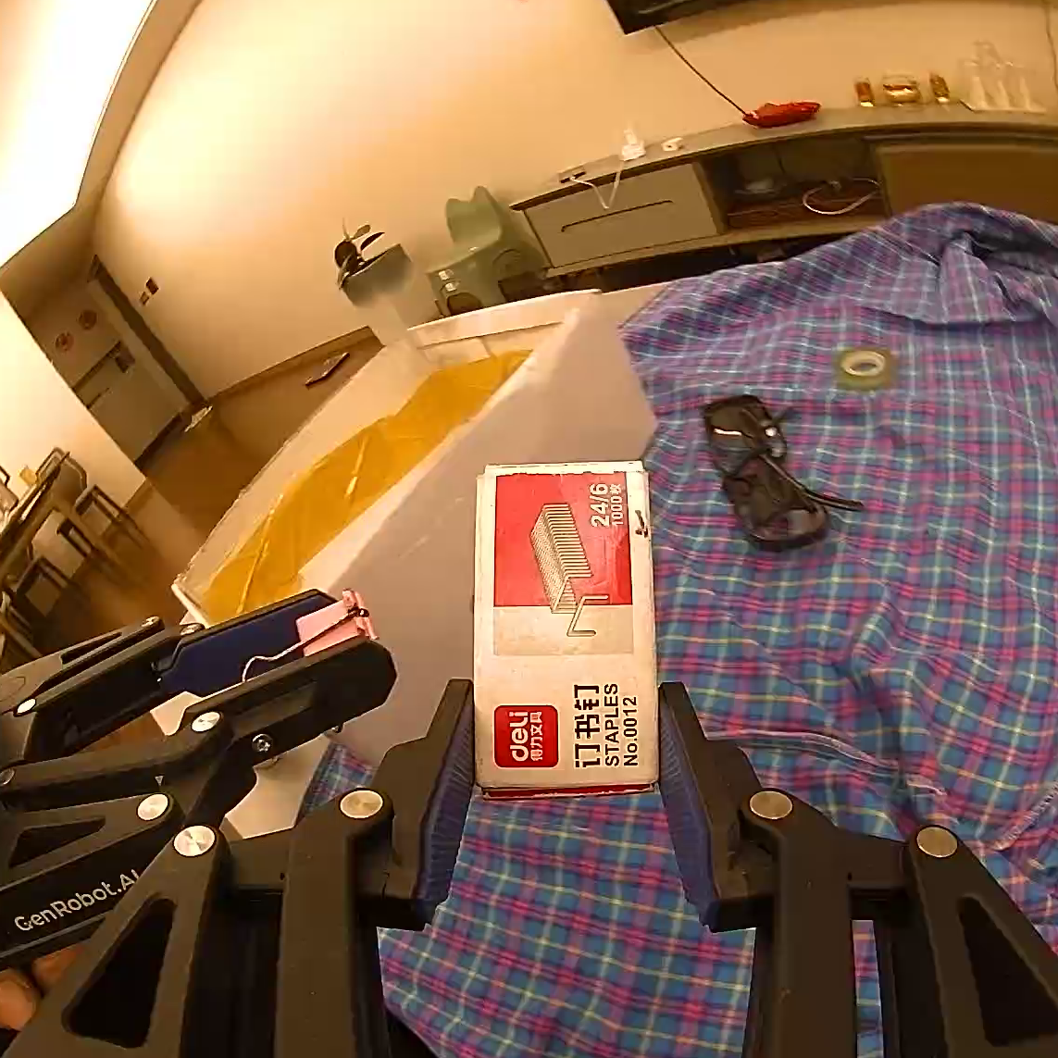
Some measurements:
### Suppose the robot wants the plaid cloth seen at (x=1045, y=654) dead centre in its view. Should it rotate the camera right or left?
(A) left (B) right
(B) right

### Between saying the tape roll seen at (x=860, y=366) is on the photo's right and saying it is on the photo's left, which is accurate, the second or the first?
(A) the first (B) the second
(A) the first

